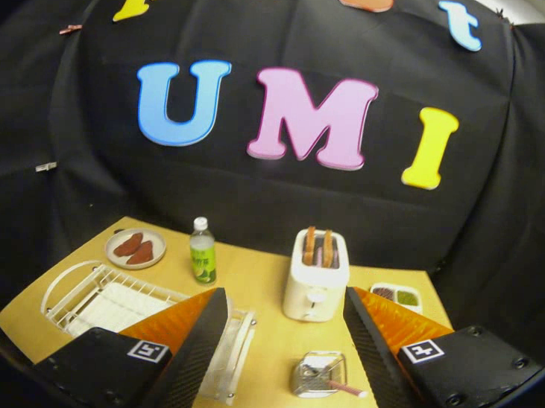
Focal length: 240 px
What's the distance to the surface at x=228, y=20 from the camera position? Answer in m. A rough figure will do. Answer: 0.53 metres, roughly.
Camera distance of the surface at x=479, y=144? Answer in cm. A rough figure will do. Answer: The camera is 62 centimetres from the surface at x=479, y=144.
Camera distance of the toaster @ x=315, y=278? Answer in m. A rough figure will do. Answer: 0.43 metres.
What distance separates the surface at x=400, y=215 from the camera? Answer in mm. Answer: Approximately 731 millimetres.
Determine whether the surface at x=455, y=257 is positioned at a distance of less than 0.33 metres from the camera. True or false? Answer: False.
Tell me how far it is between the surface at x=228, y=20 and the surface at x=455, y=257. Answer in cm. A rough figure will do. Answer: Somewhere around 131 centimetres.
